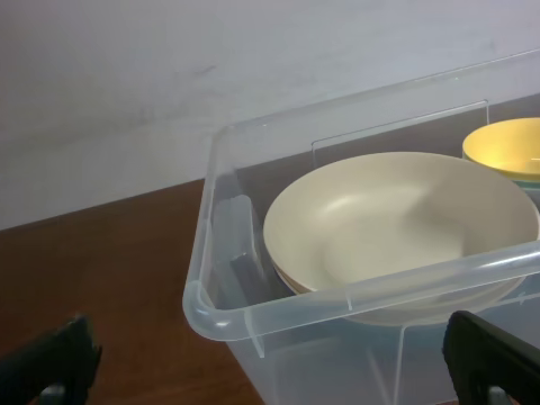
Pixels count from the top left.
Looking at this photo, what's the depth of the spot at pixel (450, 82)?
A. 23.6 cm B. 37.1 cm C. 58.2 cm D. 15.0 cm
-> B
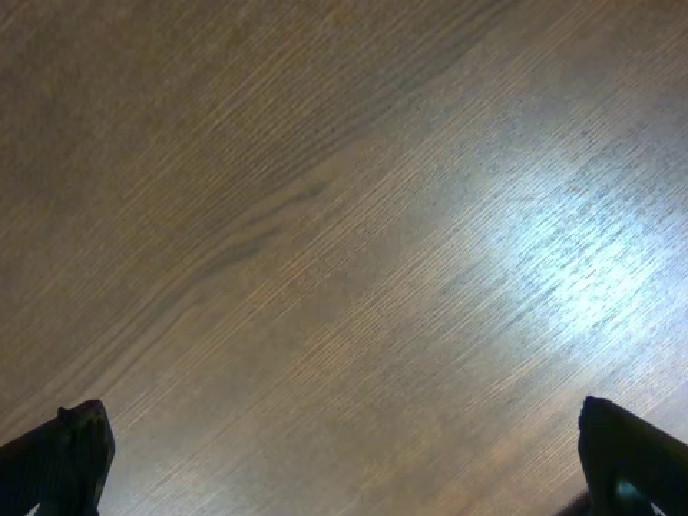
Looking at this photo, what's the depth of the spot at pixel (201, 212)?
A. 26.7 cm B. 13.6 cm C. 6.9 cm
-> A
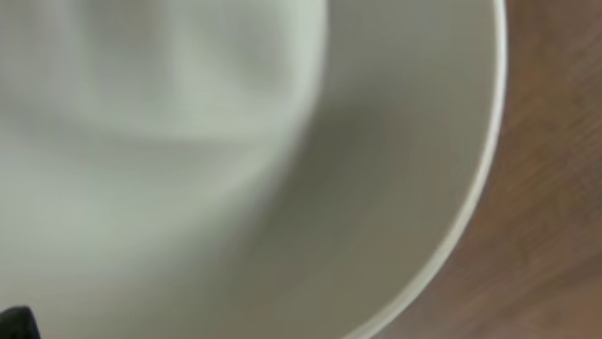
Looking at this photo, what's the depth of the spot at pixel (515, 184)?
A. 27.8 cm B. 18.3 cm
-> B
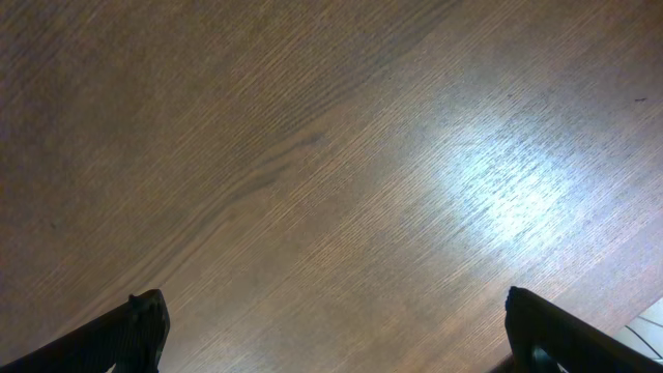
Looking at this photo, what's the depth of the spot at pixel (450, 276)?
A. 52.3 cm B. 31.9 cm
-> B
